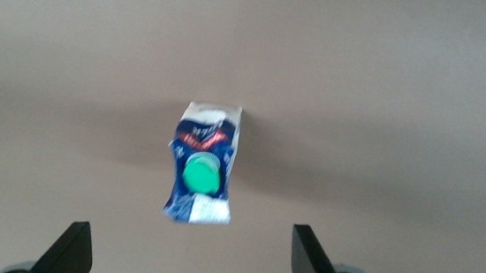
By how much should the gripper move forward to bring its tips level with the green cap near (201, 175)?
For the fingertips to be even with the green cap near (201, 175), the arm must advance 13.4 centimeters.
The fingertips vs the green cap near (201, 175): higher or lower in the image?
The fingertips are lower in the image.
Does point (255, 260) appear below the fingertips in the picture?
Yes.
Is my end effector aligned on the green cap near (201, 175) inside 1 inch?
yes
